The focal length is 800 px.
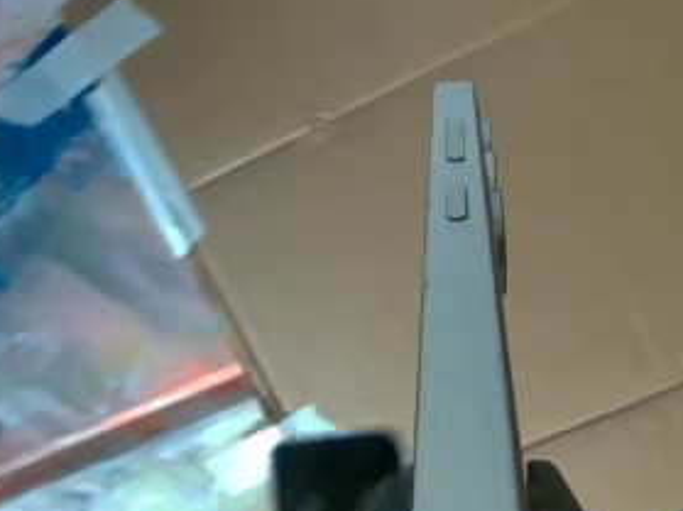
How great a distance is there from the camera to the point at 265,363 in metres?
0.834

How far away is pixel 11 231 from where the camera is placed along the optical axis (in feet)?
2.823

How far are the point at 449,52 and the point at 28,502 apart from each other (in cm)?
66.2

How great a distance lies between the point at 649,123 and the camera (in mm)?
709

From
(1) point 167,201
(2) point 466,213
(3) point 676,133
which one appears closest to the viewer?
(2) point 466,213

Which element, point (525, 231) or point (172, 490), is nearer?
point (525, 231)

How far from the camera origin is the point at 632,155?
719 mm

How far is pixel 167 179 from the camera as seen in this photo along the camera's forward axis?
0.815m

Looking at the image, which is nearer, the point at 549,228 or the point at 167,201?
the point at 549,228

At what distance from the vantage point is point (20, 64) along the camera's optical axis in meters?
0.822

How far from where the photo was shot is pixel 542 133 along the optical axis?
0.732 m

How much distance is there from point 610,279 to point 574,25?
0.801ft

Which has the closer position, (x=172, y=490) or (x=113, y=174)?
(x=113, y=174)

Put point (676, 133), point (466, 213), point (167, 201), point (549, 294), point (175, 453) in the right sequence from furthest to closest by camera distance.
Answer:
1. point (175, 453)
2. point (167, 201)
3. point (549, 294)
4. point (676, 133)
5. point (466, 213)

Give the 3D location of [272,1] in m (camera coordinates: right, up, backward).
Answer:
(-0.062, 0.240, -0.757)

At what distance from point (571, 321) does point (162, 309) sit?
415 millimetres

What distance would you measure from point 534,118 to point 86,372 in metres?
0.532

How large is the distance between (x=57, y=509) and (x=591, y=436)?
582mm

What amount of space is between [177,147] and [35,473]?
15.58 inches

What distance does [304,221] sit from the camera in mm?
795

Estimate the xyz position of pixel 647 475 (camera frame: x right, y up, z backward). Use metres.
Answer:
(0.313, -0.226, -0.783)

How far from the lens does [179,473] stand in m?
0.879

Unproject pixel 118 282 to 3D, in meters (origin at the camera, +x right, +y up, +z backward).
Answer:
(-0.223, -0.027, -0.849)
